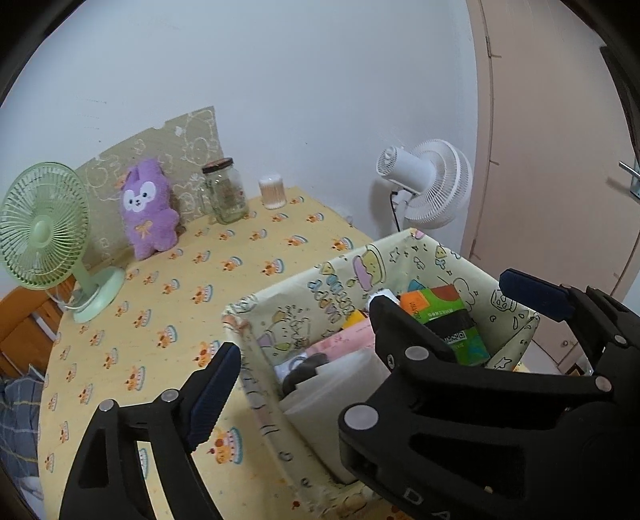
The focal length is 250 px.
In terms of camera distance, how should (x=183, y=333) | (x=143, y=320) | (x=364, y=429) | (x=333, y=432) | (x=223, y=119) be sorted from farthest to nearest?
(x=223, y=119) > (x=143, y=320) > (x=183, y=333) > (x=333, y=432) > (x=364, y=429)

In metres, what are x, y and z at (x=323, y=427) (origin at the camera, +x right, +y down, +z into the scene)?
(0.000, 0.088, 0.128)

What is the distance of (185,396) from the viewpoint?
7.0 cm

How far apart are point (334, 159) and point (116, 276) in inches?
25.88

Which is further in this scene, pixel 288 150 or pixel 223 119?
pixel 288 150

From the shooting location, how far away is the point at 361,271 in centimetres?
21.6

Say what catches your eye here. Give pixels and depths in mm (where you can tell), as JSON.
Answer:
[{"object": "pink pack", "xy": [344, 340], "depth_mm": 195}, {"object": "cartoon-print storage box", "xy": [320, 280], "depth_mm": 198}, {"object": "cotton-swab tub", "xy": [272, 192], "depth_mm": 526}, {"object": "purple plush rabbit", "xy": [148, 208], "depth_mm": 417}, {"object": "glass jar", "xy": [226, 190]}, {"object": "white pack", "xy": [344, 384], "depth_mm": 133}]

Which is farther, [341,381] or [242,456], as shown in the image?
[242,456]

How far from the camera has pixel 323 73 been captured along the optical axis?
496 mm

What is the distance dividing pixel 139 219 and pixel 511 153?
1.277 m

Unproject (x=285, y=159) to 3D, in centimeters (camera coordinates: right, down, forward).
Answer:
(-10.1, -32.7, 60.6)

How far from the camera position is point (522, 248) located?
835 millimetres

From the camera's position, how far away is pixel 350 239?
40.7 cm

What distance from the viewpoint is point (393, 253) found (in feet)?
0.742

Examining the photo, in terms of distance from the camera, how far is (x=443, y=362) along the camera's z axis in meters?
0.061

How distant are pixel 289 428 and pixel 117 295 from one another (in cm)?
46.9

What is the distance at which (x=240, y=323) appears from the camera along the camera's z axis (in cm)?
17.0

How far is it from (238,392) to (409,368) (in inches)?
8.39
